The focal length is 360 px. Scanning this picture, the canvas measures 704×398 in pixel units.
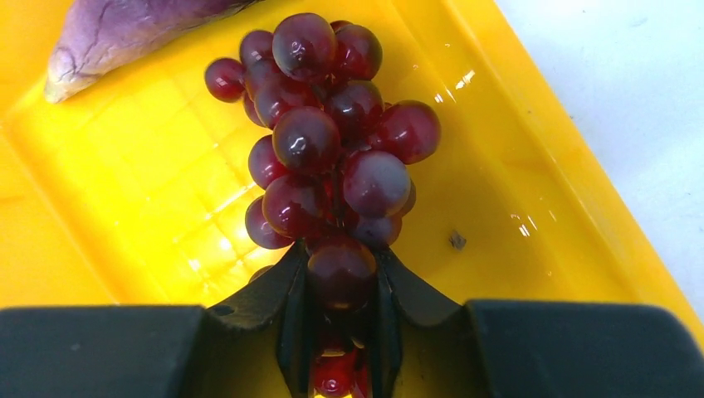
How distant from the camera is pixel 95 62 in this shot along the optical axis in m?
0.164

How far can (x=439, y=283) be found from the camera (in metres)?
0.176

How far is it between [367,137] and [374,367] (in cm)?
7.4

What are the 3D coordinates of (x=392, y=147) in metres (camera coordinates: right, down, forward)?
(0.014, -0.017, 0.118)

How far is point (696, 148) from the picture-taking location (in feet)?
0.492

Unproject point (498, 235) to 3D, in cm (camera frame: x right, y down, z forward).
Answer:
(6.9, 1.7, 16.7)

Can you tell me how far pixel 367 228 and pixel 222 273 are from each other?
4.48 inches

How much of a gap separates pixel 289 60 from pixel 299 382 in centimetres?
9.4

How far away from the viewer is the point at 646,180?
0.507 ft

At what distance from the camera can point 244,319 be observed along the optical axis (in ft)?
0.211

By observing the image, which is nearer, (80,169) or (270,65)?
(270,65)

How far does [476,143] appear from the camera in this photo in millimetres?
163

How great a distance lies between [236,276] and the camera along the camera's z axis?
0.642 feet

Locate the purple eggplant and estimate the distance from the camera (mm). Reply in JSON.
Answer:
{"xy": [124, 29], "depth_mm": 153}

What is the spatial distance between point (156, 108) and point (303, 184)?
12.4 cm

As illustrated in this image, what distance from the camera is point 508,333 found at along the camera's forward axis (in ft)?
0.105

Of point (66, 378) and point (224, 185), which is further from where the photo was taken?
point (224, 185)

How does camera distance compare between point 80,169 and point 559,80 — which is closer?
point 559,80
